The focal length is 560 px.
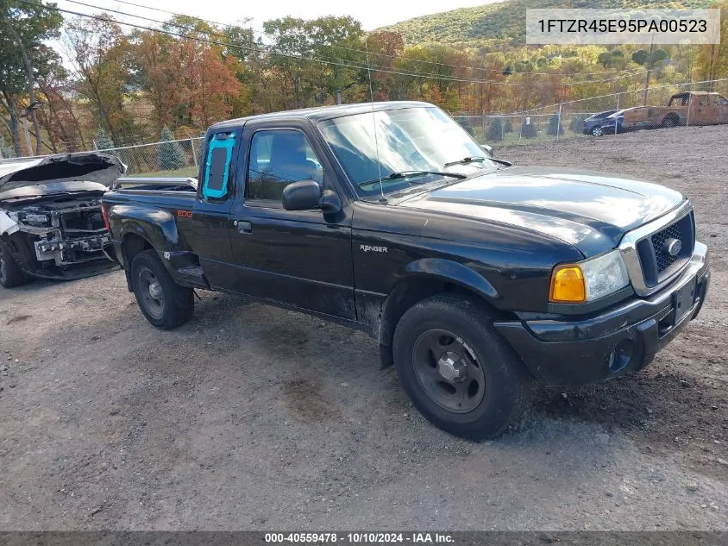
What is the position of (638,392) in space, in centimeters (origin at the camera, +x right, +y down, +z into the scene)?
(180, 79, 366)

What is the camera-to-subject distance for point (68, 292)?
8.00 meters

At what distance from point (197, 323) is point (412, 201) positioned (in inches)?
131

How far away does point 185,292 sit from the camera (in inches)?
227

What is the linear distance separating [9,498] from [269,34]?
43.4 m

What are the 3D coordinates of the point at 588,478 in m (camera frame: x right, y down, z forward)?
(1.19, 1.08, 2.95)

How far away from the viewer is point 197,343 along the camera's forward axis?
5.49 m

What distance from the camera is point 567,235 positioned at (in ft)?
9.54

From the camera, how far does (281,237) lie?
4179mm

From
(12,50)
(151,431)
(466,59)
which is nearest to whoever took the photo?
(151,431)

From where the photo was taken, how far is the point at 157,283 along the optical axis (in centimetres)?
585

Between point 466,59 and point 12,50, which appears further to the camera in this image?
point 466,59

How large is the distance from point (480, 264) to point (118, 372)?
362 centimetres

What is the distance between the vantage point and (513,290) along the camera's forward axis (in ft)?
9.70

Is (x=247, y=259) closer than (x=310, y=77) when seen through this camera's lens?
Yes

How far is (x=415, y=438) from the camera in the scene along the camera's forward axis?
11.5 feet

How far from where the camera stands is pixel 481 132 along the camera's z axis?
2507 cm

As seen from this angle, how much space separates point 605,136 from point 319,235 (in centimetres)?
2164

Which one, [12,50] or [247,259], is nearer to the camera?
[247,259]

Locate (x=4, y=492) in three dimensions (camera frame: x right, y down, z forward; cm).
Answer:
(-224, 137, 349)

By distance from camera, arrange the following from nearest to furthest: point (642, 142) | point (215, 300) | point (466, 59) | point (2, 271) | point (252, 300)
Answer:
point (252, 300) < point (215, 300) < point (2, 271) < point (642, 142) < point (466, 59)

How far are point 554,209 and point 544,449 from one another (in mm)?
1389

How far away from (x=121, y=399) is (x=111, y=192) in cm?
287
